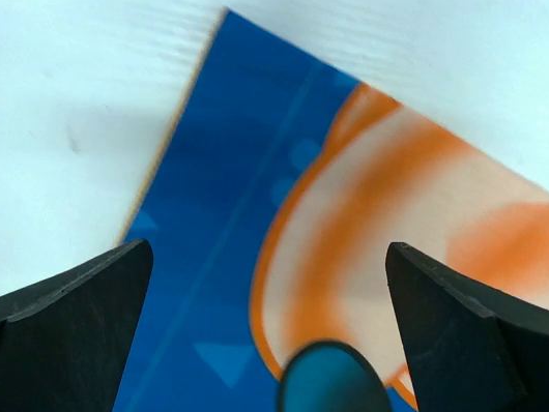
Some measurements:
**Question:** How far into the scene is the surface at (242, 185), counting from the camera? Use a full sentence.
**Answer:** The depth of the surface at (242, 185) is 0.194 m.

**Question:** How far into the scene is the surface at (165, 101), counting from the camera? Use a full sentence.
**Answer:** The depth of the surface at (165, 101) is 0.182 m.

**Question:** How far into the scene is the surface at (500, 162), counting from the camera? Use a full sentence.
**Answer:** The depth of the surface at (500, 162) is 0.191 m.

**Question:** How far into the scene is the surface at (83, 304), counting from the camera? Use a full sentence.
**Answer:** The depth of the surface at (83, 304) is 0.101 m.

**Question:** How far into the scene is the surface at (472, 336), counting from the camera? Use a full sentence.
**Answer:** The depth of the surface at (472, 336) is 0.082 m.

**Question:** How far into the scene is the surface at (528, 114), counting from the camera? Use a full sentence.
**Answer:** The depth of the surface at (528, 114) is 0.183 m.

